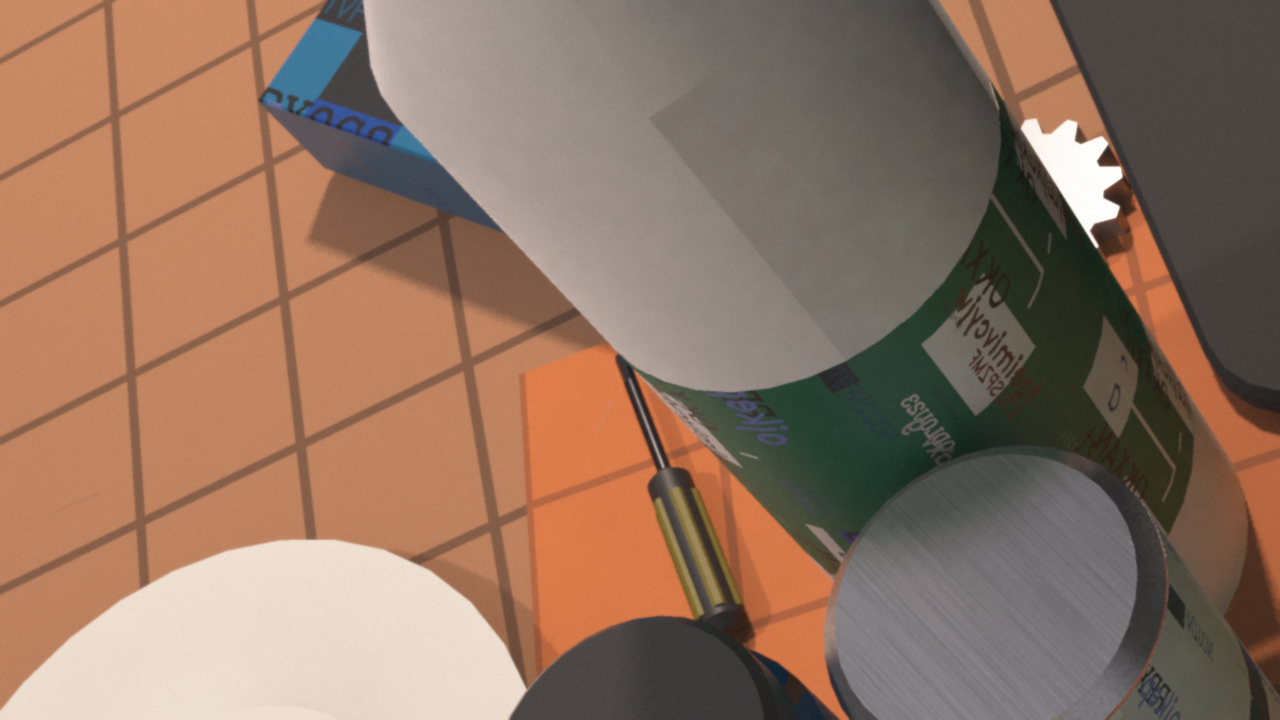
Q: Kindly provide the distance between the screwdriver near (687, 527) and the spot at (813, 607). Use inches.
A: 1.5 inches
Q: Of the two, the spot at (913, 641) and the screwdriver near (687, 527), which is closest to the camera?
A: the spot at (913, 641)
Q: What is the distance between the spot at (541, 280) and the spot at (870, 710), measured point to point (inches)?
A: 11.5 inches
Q: Which is more close to camera, the spot at (870, 710) or the spot at (541, 280)?
A: the spot at (870, 710)
Q: I want to know how far the spot at (622, 478) is from the camera. Use inches.
A: 27.0 inches
Q: Tell me the distance between the spot at (522, 403) and the spot at (1087, 221). Use inches.
A: 6.5 inches
Q: Can you measure the spot at (913, 641) to the spot at (622, 478) (inches)?
A: 8.7 inches
Q: Please verify whether the lens is less than 30 inches from the spot at (1087, 221). True or false?
A: true
